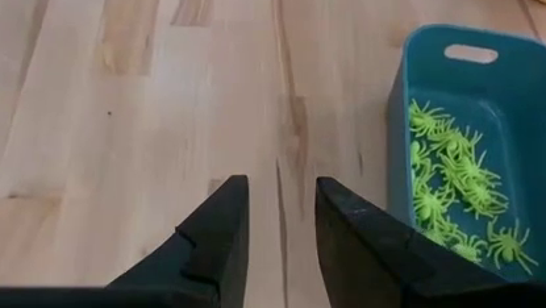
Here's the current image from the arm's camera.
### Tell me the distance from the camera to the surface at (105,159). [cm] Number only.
26.7

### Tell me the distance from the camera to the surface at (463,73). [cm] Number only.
29.3

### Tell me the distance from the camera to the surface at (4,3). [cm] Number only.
31.6

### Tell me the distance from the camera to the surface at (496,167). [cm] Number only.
28.4

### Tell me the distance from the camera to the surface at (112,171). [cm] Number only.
26.3

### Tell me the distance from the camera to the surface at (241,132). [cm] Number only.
28.6

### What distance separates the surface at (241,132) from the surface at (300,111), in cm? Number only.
4.5

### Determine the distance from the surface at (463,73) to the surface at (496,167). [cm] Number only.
6.6

